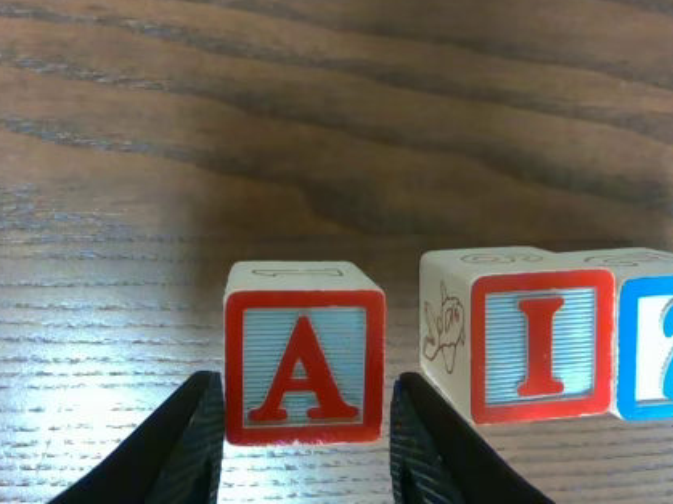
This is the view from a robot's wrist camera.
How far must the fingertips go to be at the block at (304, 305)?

1.8 cm.

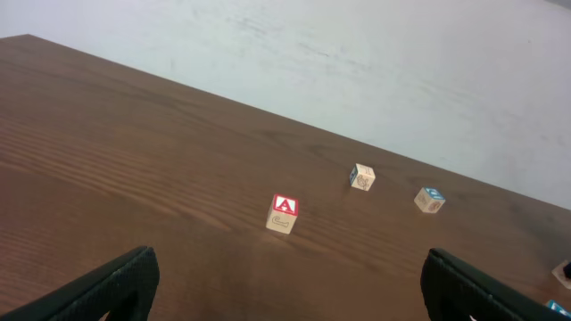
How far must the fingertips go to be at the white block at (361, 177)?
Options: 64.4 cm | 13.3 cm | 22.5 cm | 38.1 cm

38.1 cm

